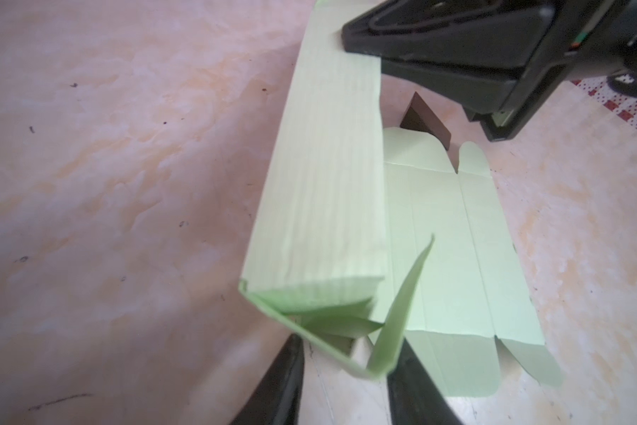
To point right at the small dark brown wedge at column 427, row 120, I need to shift 92 millimetres right and 52 millimetres up.
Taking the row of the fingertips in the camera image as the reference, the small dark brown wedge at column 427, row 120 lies above it.
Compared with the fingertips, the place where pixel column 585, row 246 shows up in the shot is higher.
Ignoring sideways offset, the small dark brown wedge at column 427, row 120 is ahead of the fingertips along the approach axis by 206 millimetres.
